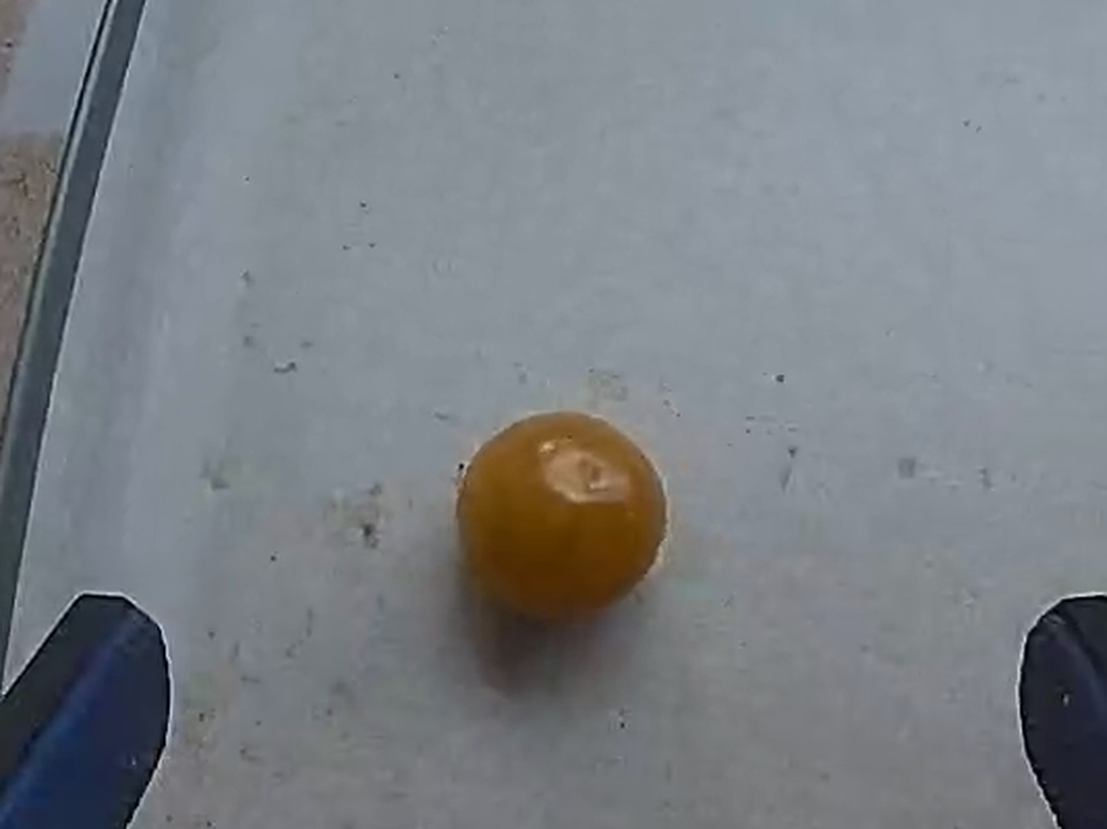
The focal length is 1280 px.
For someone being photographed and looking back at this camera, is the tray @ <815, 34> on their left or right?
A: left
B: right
A
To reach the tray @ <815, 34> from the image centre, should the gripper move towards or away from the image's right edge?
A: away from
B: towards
B
